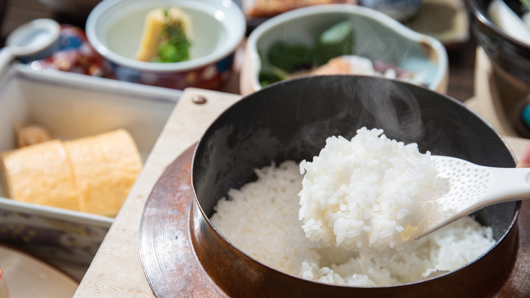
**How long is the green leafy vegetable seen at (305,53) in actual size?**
It measures roughly 66 mm.

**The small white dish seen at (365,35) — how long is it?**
127 mm, roughly.

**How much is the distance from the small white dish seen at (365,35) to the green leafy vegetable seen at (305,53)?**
Straight line: 42 mm.

